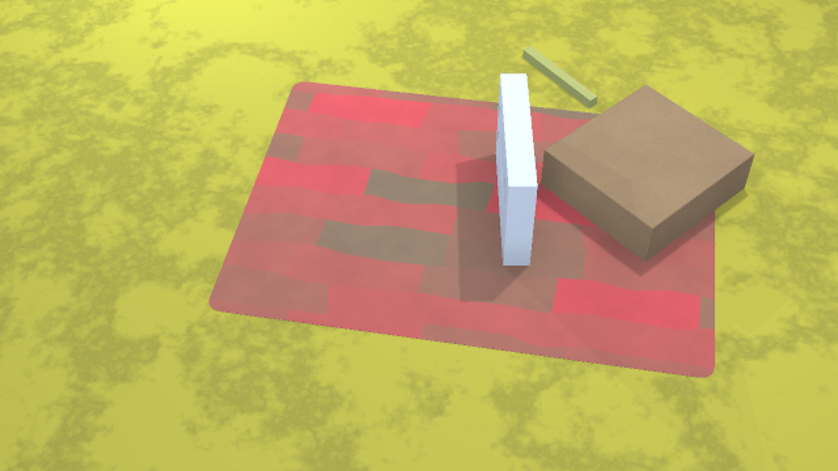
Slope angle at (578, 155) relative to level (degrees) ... 0
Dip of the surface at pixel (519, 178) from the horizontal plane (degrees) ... 0
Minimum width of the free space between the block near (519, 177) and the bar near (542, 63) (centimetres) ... 11.0
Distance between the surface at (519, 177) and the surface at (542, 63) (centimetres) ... 30.7
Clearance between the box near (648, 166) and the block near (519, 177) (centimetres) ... 1.9
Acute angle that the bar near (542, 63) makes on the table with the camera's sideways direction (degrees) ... 53
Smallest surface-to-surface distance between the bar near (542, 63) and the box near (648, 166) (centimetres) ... 4.8
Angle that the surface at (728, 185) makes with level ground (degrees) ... 90
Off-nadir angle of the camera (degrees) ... 42
